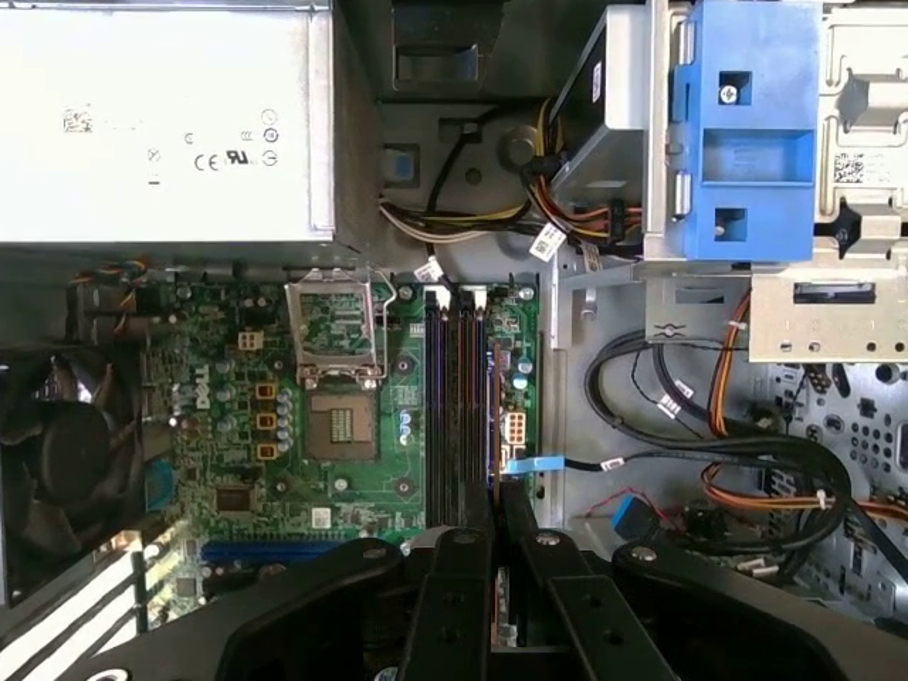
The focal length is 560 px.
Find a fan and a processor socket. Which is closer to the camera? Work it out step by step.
Fan: pixel (64, 453), depth ≈ 23.2 cm
Processor socket: pixel (341, 412), depth ≈ 33.7 cm
Compare the depths: 23.2 < 33.7
Closer: fan
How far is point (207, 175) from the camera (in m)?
0.189
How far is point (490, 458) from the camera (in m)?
0.335
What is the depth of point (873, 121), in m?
0.187
